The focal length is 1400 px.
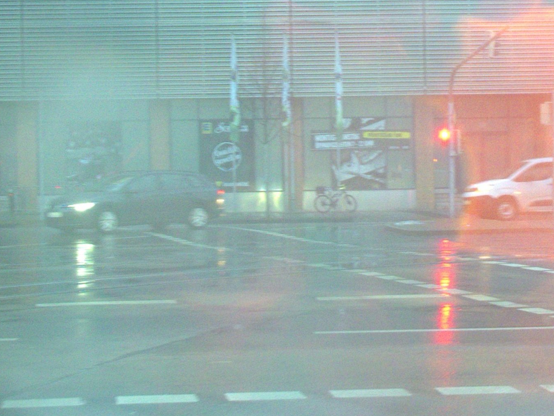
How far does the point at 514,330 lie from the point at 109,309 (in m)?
7.93

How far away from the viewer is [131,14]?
184 ft

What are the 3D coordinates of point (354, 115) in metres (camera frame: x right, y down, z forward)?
(3.00, -3.55, 54.35)

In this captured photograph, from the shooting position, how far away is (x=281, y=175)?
187 ft

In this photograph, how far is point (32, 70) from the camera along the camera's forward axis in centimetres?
5622

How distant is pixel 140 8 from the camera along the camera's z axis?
56.2 meters

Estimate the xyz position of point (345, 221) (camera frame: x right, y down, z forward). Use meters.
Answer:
(2.79, 0.55, 56.88)

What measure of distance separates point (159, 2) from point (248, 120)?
623 cm

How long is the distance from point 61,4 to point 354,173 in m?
13.5

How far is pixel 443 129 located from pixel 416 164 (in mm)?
1788

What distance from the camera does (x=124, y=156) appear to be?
56925 millimetres

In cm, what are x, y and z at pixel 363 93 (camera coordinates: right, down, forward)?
(348, -454, 5612)

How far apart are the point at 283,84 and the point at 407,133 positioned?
5403mm

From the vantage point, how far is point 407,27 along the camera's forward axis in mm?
56193

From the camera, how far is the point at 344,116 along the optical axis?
56.8 m

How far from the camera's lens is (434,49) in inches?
2209

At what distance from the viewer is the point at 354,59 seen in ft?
184

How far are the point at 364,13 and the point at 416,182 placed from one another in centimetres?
709
